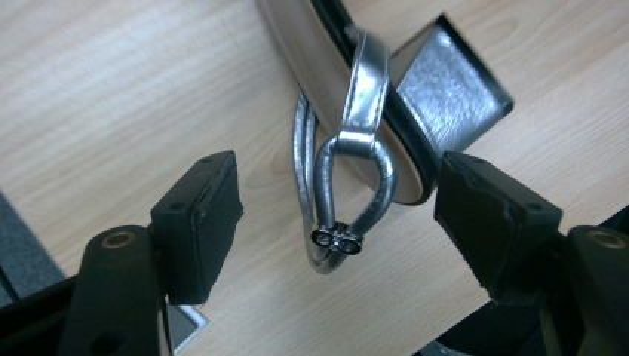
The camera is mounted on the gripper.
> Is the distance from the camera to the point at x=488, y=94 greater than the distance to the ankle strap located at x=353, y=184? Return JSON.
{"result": false}
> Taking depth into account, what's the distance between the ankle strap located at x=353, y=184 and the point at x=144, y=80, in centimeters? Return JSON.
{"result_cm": 11.9}
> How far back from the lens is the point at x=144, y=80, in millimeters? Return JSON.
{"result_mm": 160}
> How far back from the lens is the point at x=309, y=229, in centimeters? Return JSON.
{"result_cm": 17.0}
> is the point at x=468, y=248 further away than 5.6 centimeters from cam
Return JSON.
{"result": true}
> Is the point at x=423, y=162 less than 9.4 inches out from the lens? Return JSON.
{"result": true}
